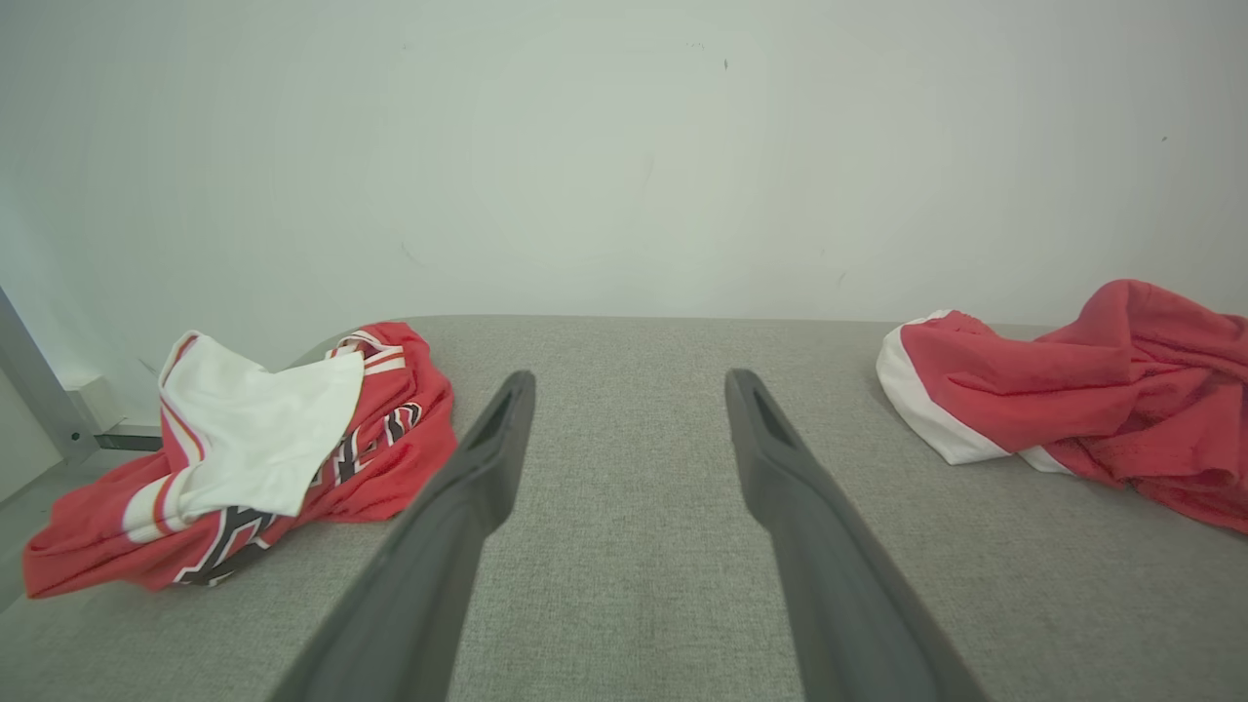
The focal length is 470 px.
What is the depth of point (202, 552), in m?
0.20
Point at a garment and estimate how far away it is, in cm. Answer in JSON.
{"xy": [1107, 398], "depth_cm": 24.2}
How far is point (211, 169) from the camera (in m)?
0.58
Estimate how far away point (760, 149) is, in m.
0.57
